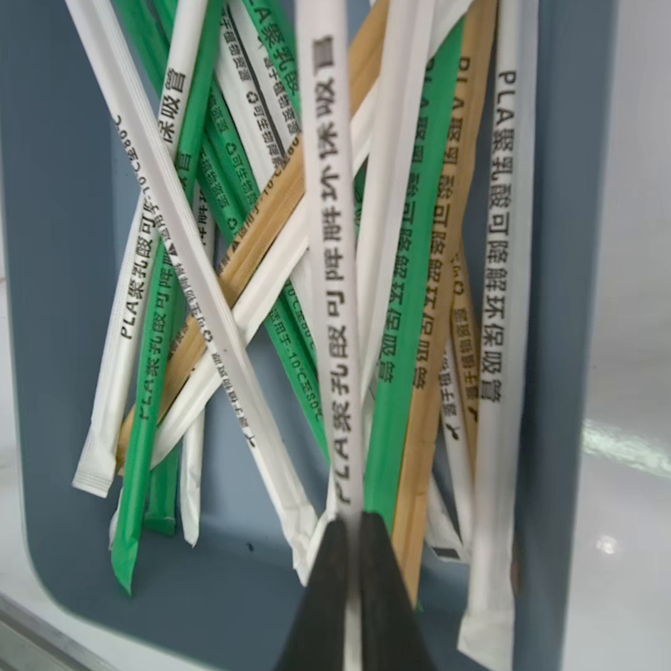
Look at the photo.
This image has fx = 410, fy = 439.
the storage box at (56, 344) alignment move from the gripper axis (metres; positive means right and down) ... [-0.114, -0.010]
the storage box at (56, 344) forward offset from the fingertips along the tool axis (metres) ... 0.074
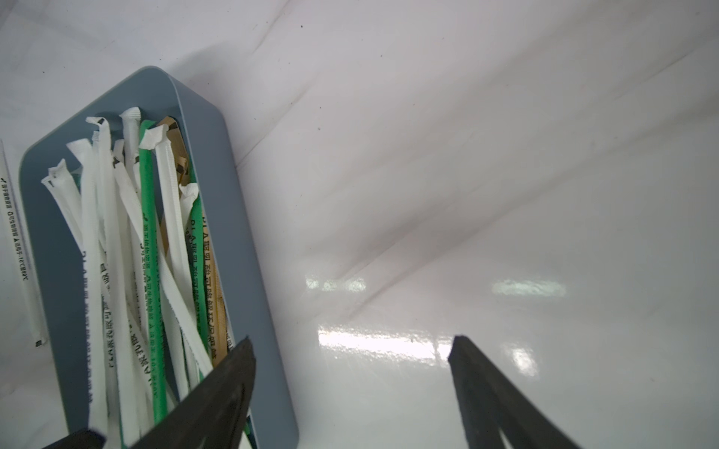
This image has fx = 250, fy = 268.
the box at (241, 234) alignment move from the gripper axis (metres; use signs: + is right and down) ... [-0.077, -0.003]
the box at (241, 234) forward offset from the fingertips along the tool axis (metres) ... 0.086
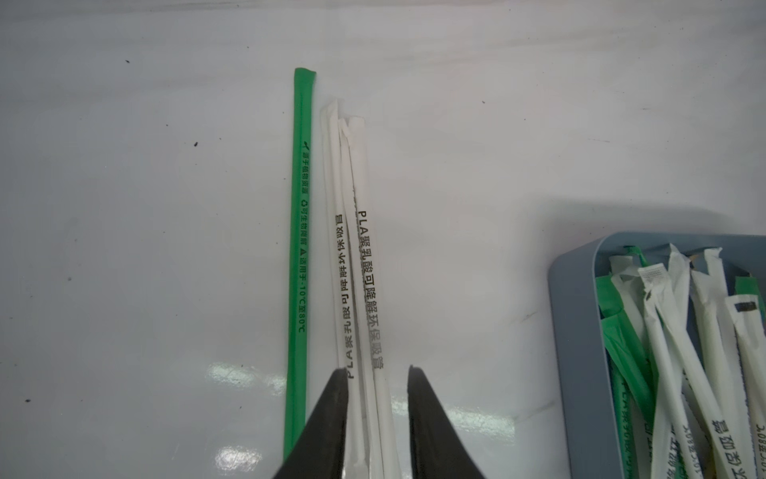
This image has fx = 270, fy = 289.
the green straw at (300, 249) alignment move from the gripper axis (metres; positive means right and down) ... [-0.049, -0.005]
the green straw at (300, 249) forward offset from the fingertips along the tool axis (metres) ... 0.083
